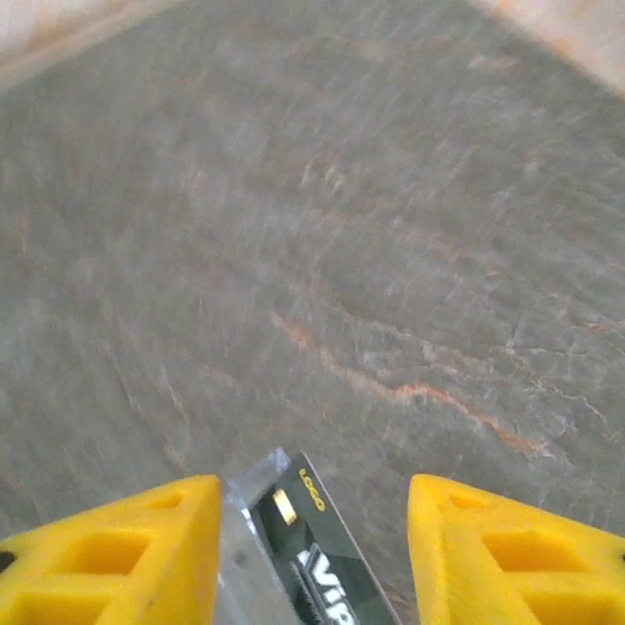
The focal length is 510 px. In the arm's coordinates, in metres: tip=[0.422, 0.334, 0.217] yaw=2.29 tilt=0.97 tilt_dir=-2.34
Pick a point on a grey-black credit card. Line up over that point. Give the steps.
Grey-black credit card: at (331, 586)
Spot straight below the gripper: (346, 540)
Gap right in the picture ≈ -0.006 m
Gap up in the picture ≈ -0.013 m
Picture right, in the arm's axes = (cos(yaw), sin(yaw)) = (cos(2.29), sin(2.29)) = (-0.659, 0.752)
Picture up, in the arm's axes = (-sin(yaw), cos(yaw)) = (-0.752, -0.659)
Move = gap right × picture right + gap up × picture up = -0.006 × (-0.659, 0.752) + (-0.013) × (-0.752, -0.659) = (0.014, 0.004) m
New position = tip + move = (0.422, 0.334) + (0.014, 0.004) = (0.436, 0.338) m
Distance to move = √(0.014² + 0.004²) = 0.015 m
Already lined up (within 0.02 m)? 0.015 < 0.02, so yes
